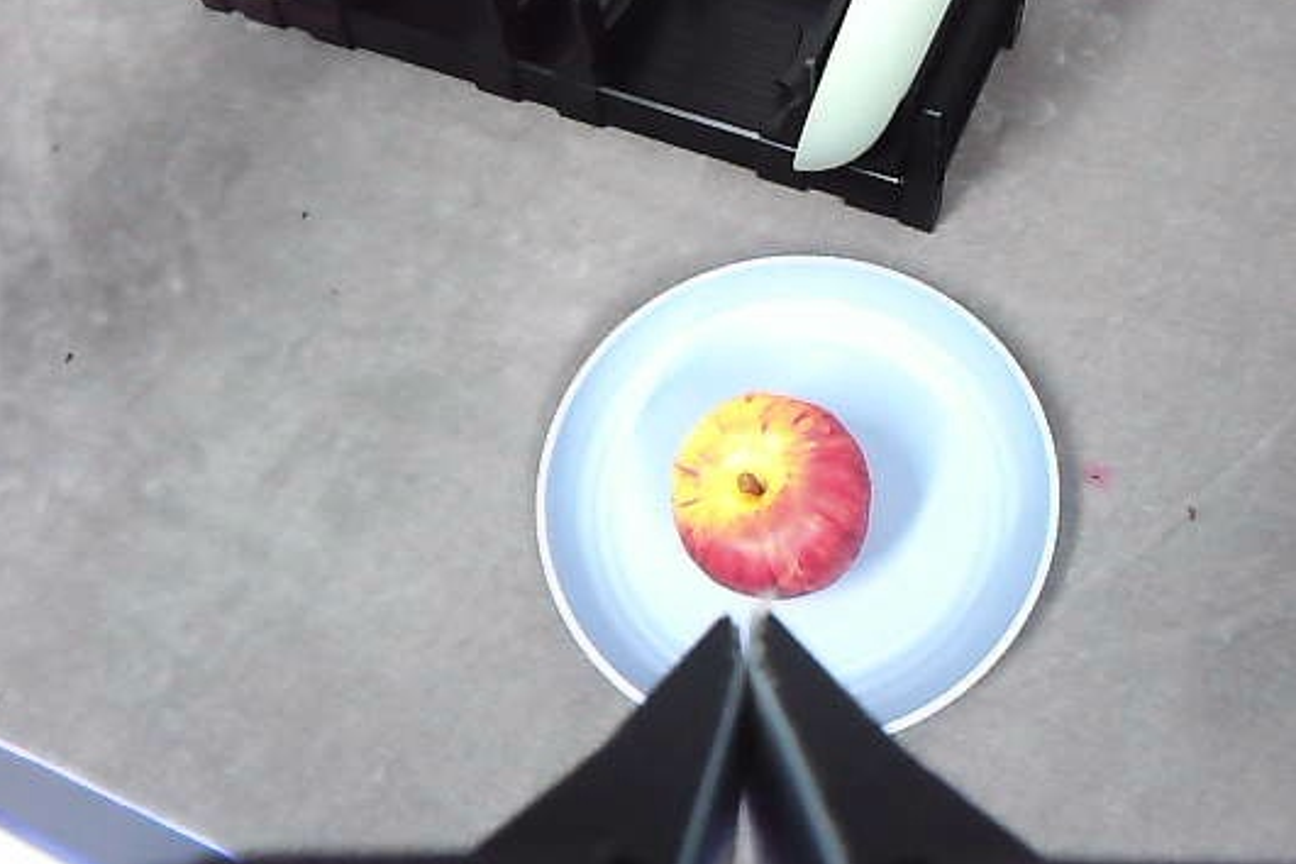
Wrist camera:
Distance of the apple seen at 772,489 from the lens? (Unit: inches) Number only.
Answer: 14.9
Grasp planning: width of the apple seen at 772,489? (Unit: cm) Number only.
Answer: 7.0
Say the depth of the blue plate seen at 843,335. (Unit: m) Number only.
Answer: 0.466
